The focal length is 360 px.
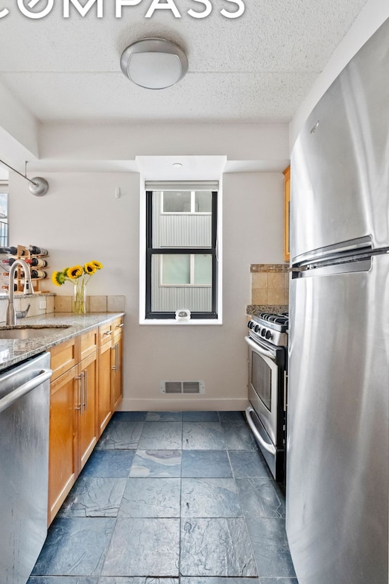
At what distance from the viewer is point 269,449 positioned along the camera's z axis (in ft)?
7.07

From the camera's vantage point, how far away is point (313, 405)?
3.73 feet

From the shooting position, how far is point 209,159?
10.2 ft

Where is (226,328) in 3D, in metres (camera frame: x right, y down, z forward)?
(0.29, 0.34, 3.38)

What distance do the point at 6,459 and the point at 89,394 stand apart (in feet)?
3.83

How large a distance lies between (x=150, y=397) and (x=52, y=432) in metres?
1.85

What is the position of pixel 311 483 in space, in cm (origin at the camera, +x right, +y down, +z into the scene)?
(37, 60, 112)

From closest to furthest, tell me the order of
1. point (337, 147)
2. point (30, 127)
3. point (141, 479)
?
point (337, 147) → point (141, 479) → point (30, 127)

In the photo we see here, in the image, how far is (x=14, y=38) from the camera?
6.55 ft

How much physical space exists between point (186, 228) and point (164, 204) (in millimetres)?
343

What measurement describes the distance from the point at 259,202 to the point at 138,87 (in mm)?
1427

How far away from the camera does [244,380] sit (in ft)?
11.1

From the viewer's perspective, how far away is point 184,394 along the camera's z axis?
335 cm

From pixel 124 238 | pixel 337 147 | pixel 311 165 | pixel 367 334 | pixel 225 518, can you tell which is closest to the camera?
pixel 367 334

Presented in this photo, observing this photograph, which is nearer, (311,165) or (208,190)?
(311,165)

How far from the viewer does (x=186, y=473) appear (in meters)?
2.14

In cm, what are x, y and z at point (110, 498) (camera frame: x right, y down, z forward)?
(-44, 110, 187)

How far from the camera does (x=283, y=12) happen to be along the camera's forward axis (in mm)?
1843

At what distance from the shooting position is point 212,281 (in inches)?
149

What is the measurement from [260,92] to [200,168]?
2.90 ft

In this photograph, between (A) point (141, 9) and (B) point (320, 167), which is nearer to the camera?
(B) point (320, 167)

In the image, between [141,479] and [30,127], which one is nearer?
[141,479]

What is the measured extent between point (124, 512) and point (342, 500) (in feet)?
4.10
